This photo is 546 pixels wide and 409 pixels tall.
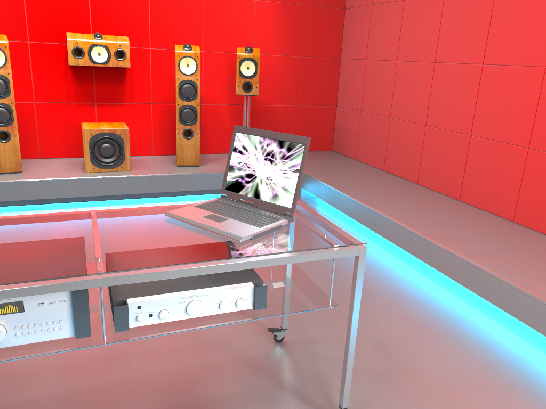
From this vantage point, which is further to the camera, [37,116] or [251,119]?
[251,119]

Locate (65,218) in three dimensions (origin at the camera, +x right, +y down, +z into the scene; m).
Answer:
(-0.67, 0.05, 1.53)

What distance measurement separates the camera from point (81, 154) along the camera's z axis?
4.38 metres

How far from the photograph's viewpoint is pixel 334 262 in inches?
57.7

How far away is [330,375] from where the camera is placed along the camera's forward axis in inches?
75.6

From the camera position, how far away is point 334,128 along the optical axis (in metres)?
5.29

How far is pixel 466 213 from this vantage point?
3.31 metres

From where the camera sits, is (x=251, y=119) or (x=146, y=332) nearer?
(x=146, y=332)

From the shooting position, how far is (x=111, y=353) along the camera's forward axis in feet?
6.51

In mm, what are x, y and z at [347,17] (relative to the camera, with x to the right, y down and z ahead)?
(771, -1938, 4903)

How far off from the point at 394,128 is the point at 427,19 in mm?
942

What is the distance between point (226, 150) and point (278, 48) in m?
1.17

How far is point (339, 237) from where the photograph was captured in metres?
1.49

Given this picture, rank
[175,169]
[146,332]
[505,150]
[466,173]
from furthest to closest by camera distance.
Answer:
[175,169], [466,173], [505,150], [146,332]

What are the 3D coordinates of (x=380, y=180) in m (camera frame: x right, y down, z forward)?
(0.94, -0.21, 4.12)

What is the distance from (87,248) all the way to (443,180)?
3089 millimetres

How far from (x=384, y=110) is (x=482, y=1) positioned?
1325 millimetres

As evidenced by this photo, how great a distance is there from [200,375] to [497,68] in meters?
2.75

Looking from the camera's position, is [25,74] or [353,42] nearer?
[25,74]

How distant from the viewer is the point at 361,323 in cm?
231

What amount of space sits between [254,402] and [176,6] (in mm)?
3705

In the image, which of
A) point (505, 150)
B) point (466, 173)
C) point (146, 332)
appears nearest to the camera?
point (146, 332)

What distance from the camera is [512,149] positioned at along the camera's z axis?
10.3 feet
